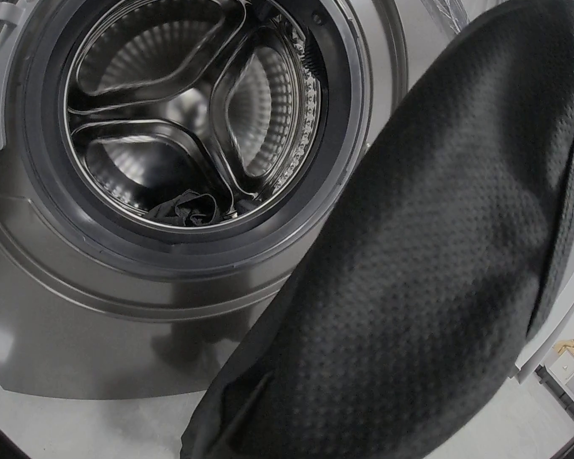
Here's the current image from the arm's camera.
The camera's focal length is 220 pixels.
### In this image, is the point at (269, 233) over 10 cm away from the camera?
yes

